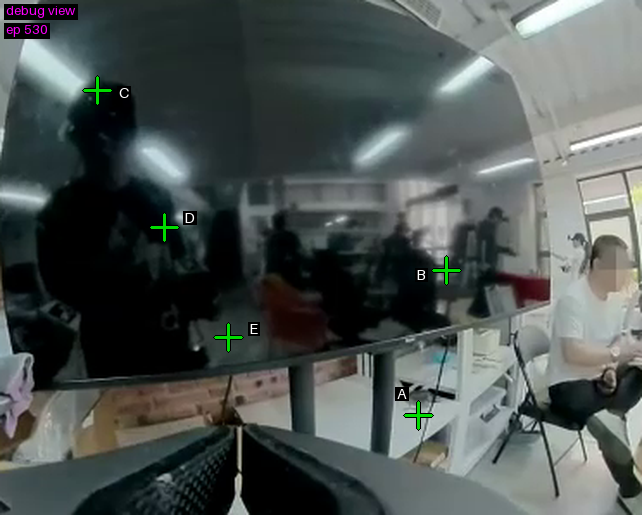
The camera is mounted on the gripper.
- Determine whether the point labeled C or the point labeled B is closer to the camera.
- The point labeled C.
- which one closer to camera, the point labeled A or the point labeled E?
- The point labeled E.
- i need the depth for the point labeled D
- About 0.300 m.
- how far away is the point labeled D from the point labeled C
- About 0.243 m.
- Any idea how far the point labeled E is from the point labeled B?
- About 0.416 m.
